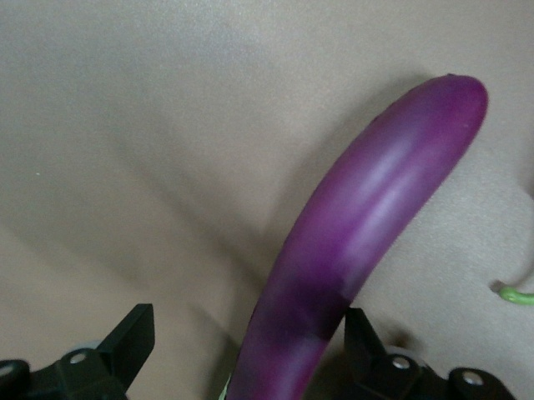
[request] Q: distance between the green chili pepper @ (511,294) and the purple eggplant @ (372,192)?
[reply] approx. 10.0 cm
